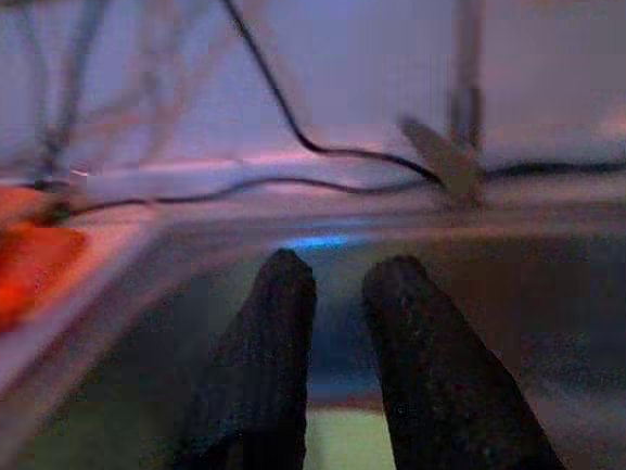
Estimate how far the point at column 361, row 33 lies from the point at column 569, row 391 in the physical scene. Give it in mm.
About 341 mm apart.
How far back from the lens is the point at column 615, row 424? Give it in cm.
The camera is 33.9 cm from the point at column 615, row 424.
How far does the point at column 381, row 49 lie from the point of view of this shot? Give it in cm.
That's 35.4 cm.
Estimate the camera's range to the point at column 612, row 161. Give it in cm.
About 37.1 cm from the camera.
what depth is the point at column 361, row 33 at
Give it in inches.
Roughly 13.8 in.
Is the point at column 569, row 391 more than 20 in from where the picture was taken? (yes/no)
No.
